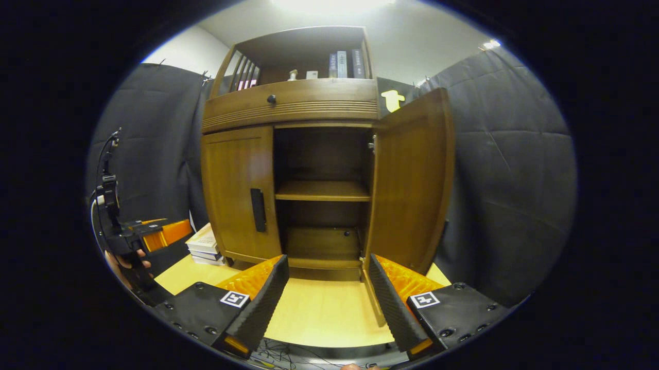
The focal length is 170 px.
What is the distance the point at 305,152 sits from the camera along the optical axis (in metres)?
0.719

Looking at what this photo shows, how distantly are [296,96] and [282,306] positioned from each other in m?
0.712

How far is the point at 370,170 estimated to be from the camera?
43.2 cm

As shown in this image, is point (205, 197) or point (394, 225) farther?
point (205, 197)

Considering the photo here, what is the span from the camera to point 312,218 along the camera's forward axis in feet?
2.634

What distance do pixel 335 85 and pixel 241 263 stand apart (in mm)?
826

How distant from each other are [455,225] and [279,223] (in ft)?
3.228

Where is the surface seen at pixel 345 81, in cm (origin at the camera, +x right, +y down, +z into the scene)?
(4.1, -32.8, 35.1)

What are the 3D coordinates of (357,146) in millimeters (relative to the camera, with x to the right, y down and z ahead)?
(119, -216, 708)

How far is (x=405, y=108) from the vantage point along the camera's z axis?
0.202 m

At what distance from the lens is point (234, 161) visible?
1.363ft

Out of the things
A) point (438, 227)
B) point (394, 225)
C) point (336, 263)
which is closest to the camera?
point (438, 227)

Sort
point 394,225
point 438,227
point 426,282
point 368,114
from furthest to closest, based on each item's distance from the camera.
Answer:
point 368,114, point 394,225, point 438,227, point 426,282

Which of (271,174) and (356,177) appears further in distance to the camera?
(356,177)

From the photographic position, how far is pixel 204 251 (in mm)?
501

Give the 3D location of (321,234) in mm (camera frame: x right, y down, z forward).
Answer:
(-42, 240, 745)

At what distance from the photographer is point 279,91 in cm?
36.3

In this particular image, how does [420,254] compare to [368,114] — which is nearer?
[420,254]

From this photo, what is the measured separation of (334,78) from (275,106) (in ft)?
0.603

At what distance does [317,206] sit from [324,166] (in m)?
0.223

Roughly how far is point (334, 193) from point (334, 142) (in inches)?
13.65

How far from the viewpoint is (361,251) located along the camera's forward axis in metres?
0.572

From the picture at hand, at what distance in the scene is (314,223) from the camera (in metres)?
0.810
